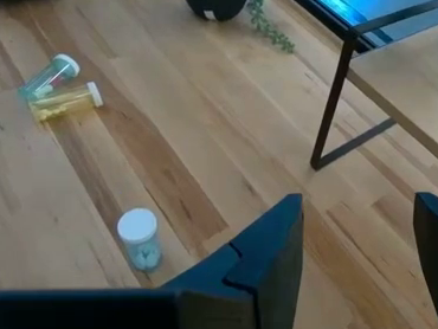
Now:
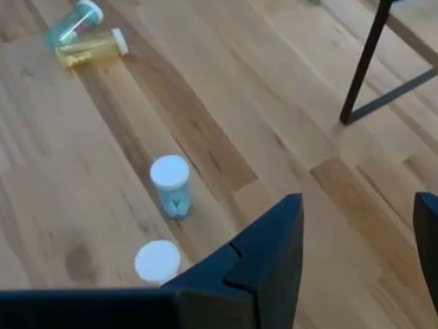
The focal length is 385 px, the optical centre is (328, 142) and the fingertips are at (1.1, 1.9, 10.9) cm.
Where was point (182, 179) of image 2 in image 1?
[150, 232]
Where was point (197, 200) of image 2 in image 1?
[166, 251]
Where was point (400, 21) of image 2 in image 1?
[359, 76]
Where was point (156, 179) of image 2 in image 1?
[124, 233]
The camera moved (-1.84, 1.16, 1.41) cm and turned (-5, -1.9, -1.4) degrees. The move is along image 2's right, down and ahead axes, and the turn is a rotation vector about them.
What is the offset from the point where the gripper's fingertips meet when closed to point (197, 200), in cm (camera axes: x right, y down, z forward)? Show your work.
Match in image 1: (166, 251)
Lens distortion: small
Corrected for the turn = (166, 251) rotated by (5, 1.9, 1.4) degrees = (182, 211)
Disparity in x = 182 - 197 = -15 px
Pixels from centre = 182 - 328 = -146 px
Depth = (focal length * move right - pixels from centre * move ahead) / disparity = (385 * (-1.84) - (-146) * 1.41) / (-15) = (-708.4 - (-205.86)) / (-15) = -502.54 / (-15) = 33.5 cm
Right of the camera = (x - centre x) * depth / focal length = (197 - 328) * 33.5 / 385 = -11.4 cm
Down from the camera = (y - centre y) * depth / focal length = (200 - 142) * 33.5 / 385 = 5.0 cm
Offset = (right, down, depth) - fingertips = (-11.4, 5.0, 33.5) - (1.1, 1.9, 10.9) = (-12.5, 3.1, 22.6) cm
If I closed now, would that point be between the fingertips? no
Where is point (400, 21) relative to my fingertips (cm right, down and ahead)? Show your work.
Match in image 1: (359, 76)
Lens distortion: small
Corrected for the turn = (359, 76) rotated by (5, 1.9, 1.4) degrees = (375, 41)
Disparity in x = 375 - 400 = -25 px
Pixels from centre = 375 - 328 = 47 px
Depth = (focal length * move right - pixels from centre * move ahead) / disparity = (385 * (-1.84) - 47 * 1.41) / (-25) = (-708.4 - 66.27) / (-25) = -774.67 / (-25) = 31.0 cm
Right of the camera = (x - centre x) * depth / focal length = (400 - 328) * 31.0 / 385 = 5.8 cm
Down from the camera = (y - centre y) * depth / focal length = (21 - 142) * 31.0 / 385 = -9.7 cm
Offset = (right, down, depth) - fingertips = (5.8, -9.7, 31.0) - (1.1, 1.9, 10.9) = (4.7, -11.6, 20.1) cm
If I closed now, would that point be between the fingertips? no
